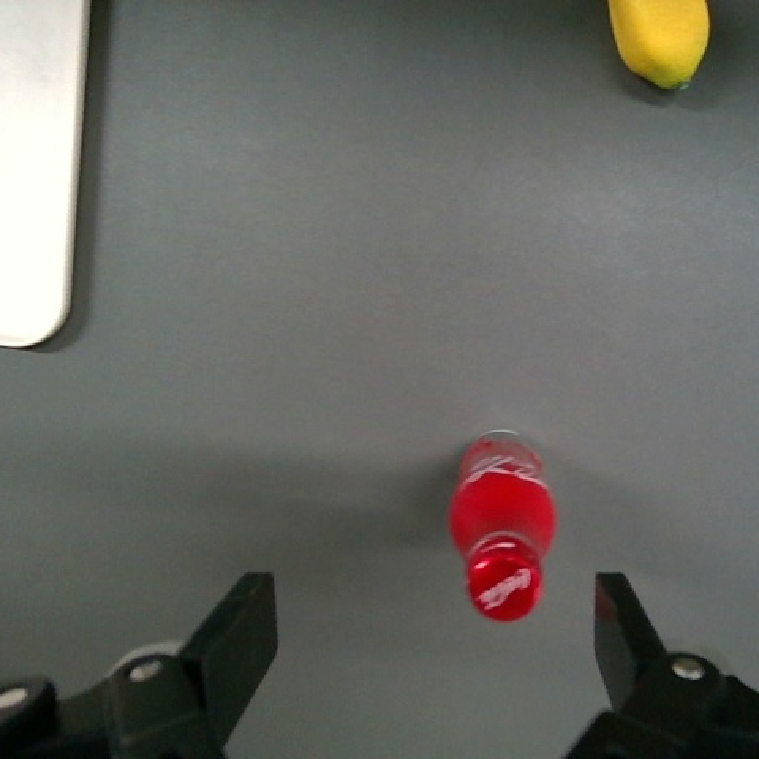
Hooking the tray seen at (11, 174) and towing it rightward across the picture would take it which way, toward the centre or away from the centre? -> Toward the centre.
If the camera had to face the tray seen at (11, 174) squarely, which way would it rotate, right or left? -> Left.
